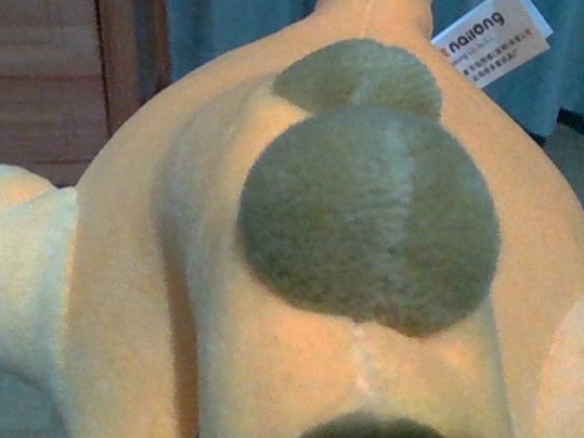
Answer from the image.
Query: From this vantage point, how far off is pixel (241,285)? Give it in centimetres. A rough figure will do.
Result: About 7 cm.
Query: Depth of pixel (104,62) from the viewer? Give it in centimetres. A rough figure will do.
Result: About 79 cm.
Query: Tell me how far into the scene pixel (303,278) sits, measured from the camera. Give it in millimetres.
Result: About 64 mm.
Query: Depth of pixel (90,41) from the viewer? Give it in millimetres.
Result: About 777 mm.
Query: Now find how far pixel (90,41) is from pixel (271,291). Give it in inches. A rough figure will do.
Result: About 30 in.
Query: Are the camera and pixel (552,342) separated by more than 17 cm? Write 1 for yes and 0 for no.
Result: 0
